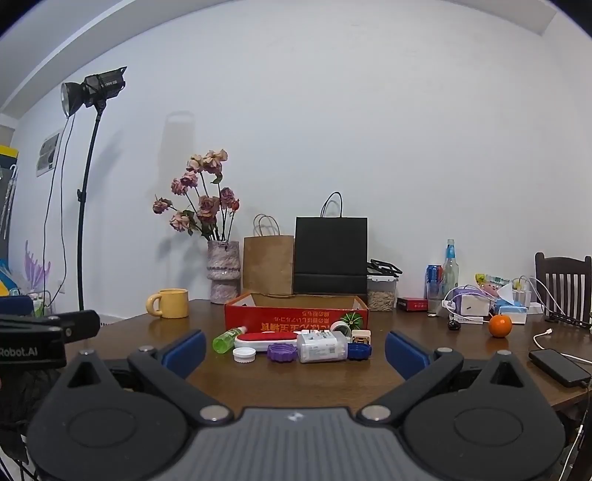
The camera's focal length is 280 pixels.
1. Estimate how far from the lens the spot at pixel (251,334) is.
Somewhere near 21.1in.
2. Let me know the depth of the spot at pixel (183,161).
Approximately 45.5in.
3. What's the 3D distance the spot at pixel (251,334) to the spot at pixel (183,161)?
Best guess: 39.1in.
